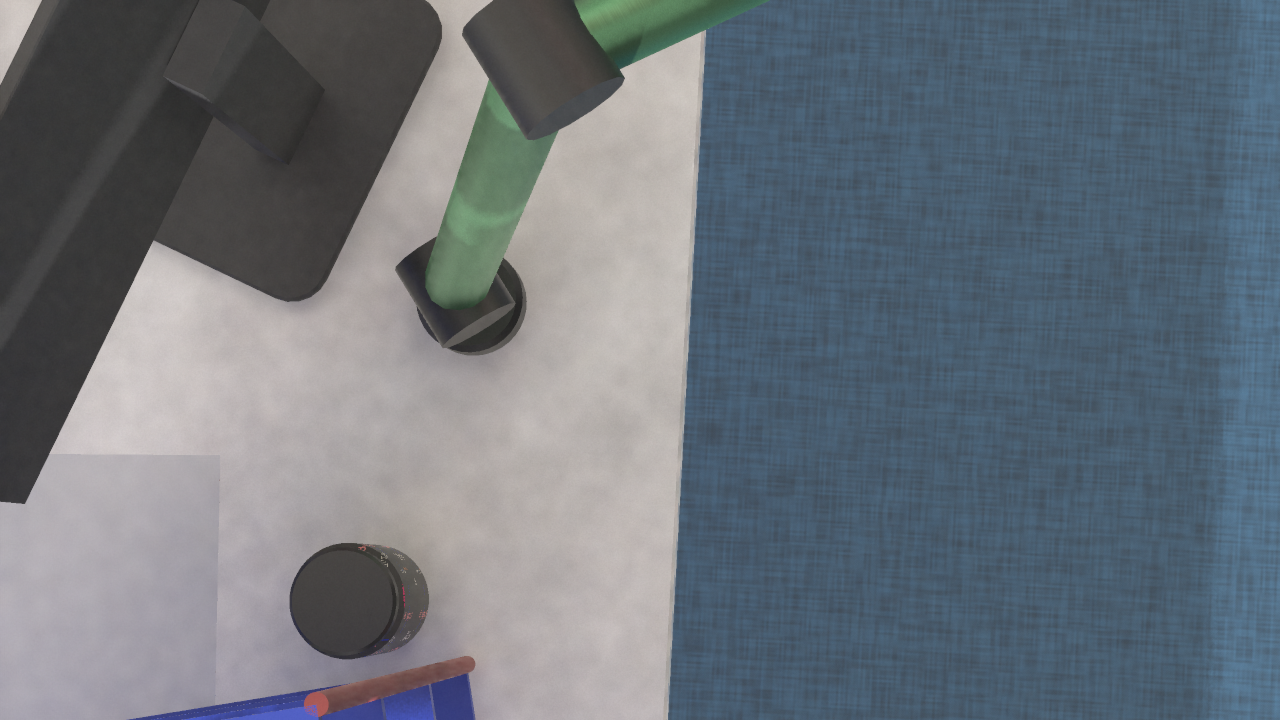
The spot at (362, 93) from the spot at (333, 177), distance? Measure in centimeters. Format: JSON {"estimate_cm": 6}
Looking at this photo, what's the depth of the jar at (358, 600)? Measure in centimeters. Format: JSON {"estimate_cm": 168}
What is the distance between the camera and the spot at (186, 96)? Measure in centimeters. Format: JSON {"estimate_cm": 163}
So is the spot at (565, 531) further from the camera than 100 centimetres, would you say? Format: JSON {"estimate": true}
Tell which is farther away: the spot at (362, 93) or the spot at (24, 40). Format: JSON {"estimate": "spot at (362, 93)"}
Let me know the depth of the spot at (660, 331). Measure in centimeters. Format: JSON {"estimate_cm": 182}
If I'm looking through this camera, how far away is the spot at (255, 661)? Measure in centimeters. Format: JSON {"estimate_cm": 182}
